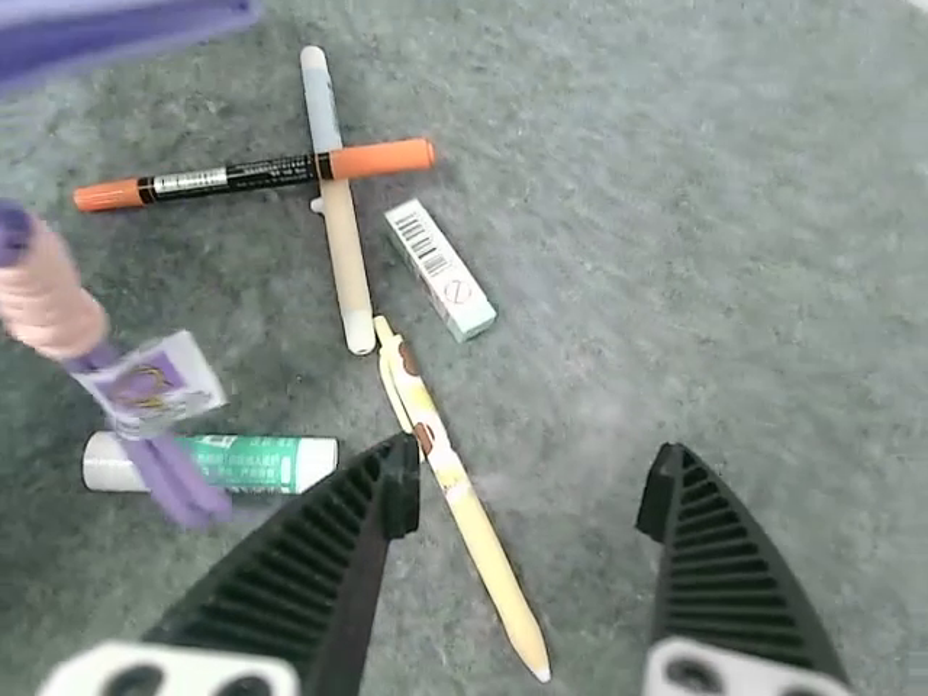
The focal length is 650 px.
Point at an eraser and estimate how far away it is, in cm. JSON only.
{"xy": [438, 270], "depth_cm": 26.4}
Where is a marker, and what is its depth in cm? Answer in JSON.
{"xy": [254, 173], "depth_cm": 26.5}
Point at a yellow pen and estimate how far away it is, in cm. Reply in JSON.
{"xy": [451, 495], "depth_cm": 23.8}
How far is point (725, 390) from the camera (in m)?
0.282
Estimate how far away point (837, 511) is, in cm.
27.0
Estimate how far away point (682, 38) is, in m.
0.350
